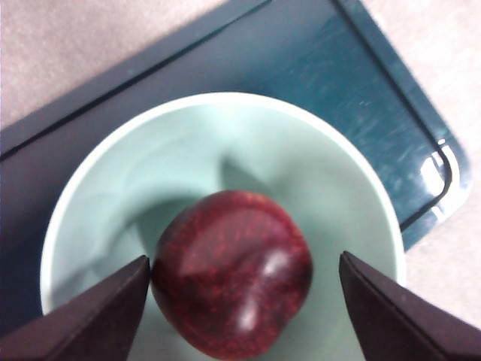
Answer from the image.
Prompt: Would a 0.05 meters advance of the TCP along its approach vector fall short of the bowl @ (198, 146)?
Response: No

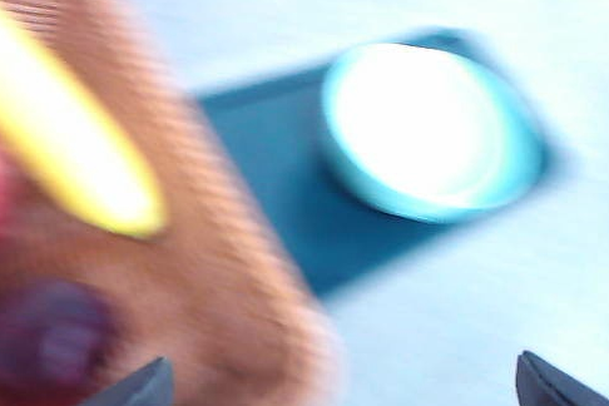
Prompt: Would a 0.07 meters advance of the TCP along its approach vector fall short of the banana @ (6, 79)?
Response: Yes

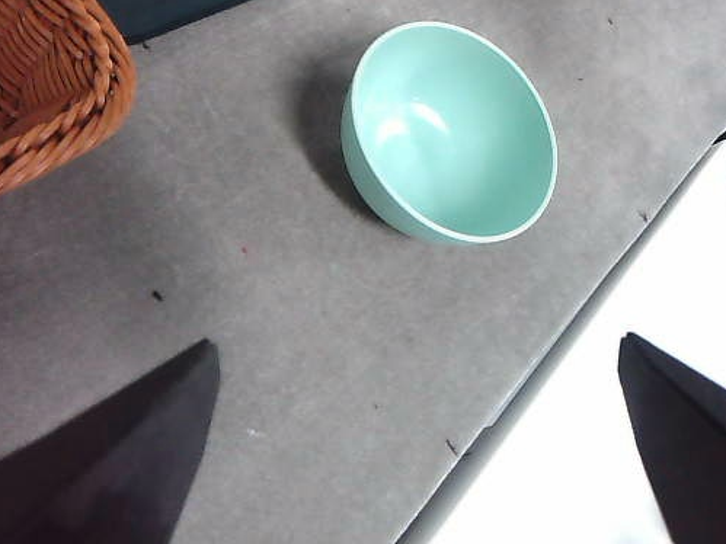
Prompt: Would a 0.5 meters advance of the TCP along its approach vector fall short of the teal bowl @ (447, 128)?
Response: No

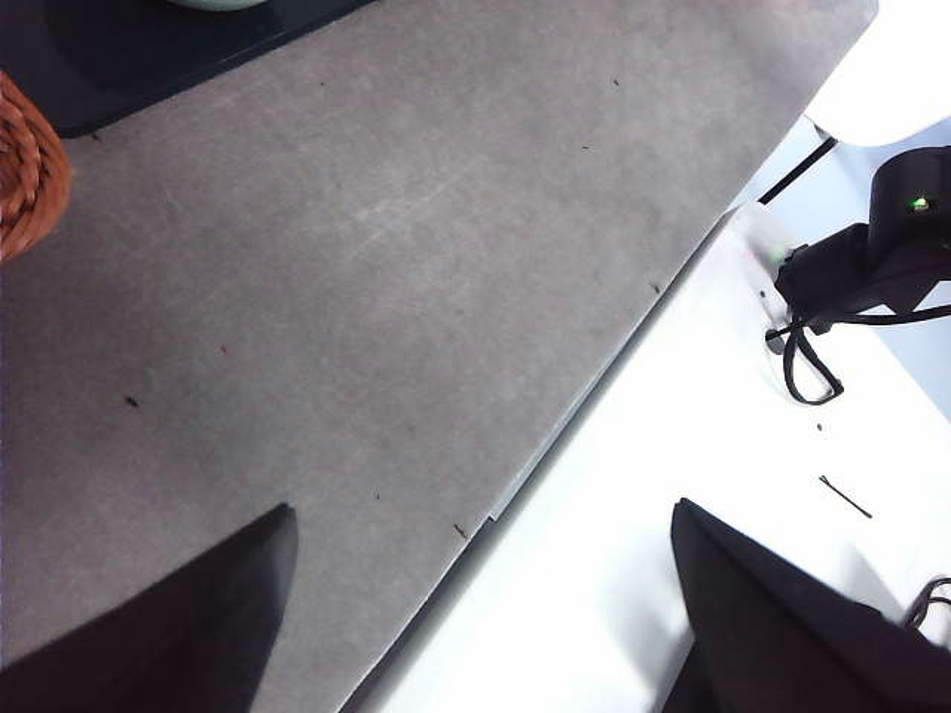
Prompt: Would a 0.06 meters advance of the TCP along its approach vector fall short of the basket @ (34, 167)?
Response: Yes

